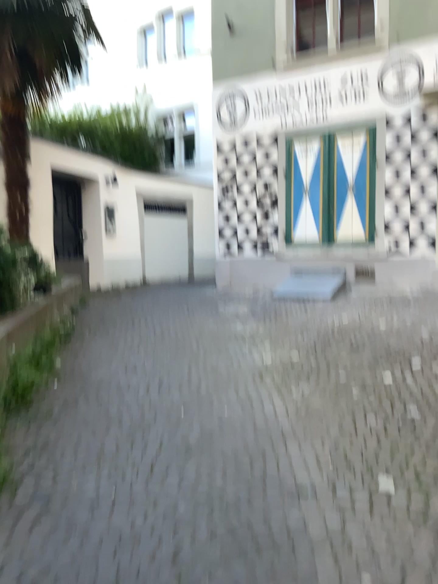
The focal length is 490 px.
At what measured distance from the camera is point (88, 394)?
3.38 meters

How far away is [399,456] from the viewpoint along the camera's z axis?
2529 millimetres

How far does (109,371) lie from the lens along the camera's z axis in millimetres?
3920

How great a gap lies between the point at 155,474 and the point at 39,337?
7.34 feet

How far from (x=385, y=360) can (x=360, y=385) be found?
663mm

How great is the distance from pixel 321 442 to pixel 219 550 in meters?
1.06

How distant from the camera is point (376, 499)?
2.18m

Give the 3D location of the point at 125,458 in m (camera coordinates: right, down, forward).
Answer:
(-0.48, 0.89, 2.51)

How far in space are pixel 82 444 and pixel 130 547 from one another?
2.90 ft

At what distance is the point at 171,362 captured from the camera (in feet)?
13.9

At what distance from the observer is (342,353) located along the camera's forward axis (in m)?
4.44

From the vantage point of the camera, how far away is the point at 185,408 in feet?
10.5

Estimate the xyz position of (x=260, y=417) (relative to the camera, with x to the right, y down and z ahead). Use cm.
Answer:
(27, 83, 309)

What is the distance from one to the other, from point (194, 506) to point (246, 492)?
10.5 inches

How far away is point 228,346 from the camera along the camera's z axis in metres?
4.82

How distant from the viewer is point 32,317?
14.1 ft

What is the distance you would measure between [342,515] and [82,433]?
58.2 inches

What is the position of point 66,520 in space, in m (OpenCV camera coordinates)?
(-0.63, 0.97, 2.02)
